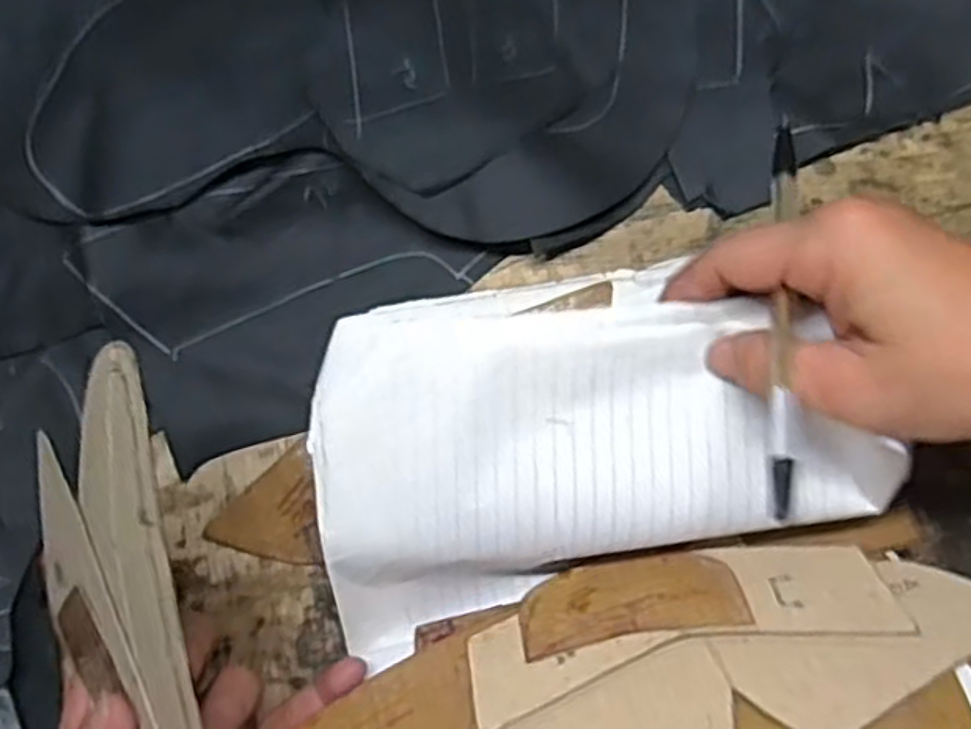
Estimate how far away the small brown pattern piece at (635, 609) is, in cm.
32.8
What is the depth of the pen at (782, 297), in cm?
28.4
